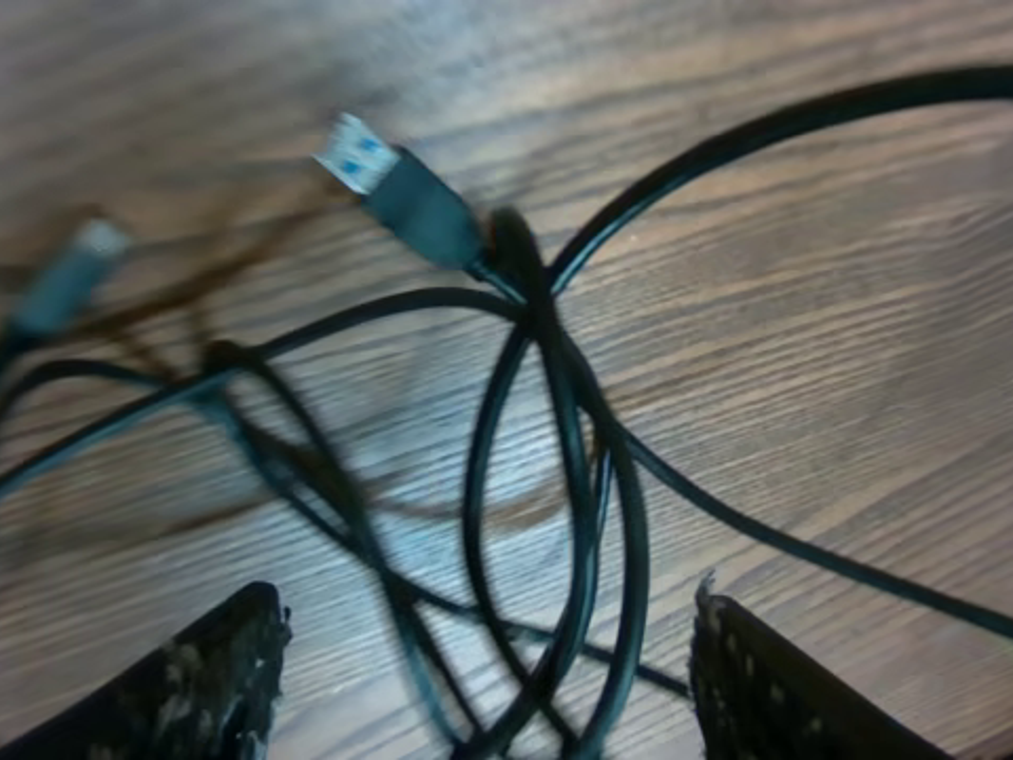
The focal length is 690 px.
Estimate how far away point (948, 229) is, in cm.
21.2
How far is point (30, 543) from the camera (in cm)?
17.9
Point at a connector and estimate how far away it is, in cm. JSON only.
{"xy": [414, 203], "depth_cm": 16.5}
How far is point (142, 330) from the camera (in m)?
0.17
